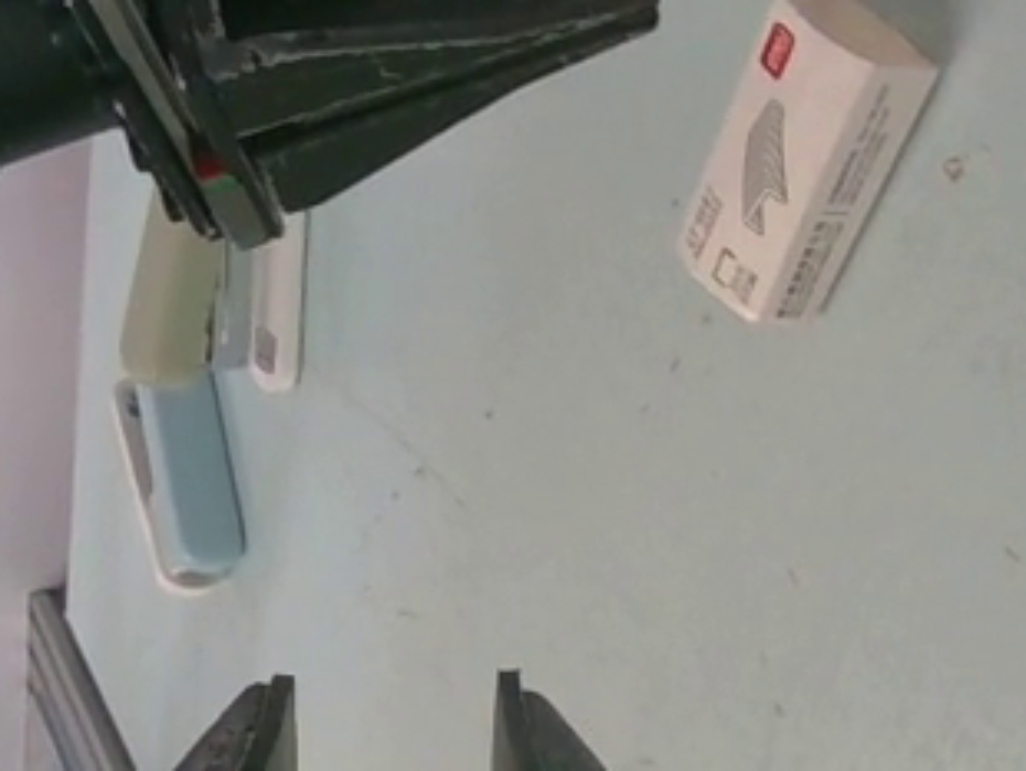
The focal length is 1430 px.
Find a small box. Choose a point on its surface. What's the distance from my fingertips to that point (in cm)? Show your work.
Where the fingertips would meet: pixel (390, 705), depth ~ 14.9 cm
Small box: pixel (835, 77), depth ~ 24.4 cm
Ahead = object depth - fingertip depth = 24.4 - 14.9 = 9.5 cm
Right of the fingertips ~ 7.5 cm
Down from the fingertips ~ -9.7 cm
Straight-line distance = sqrt(ahead**2 + right**2 + down**2) = sqrt(9.5**2 + 7.5**2 + (-9.7)**2) = 15.5 cm
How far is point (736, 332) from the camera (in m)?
0.30
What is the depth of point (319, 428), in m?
0.50
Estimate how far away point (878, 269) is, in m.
0.27
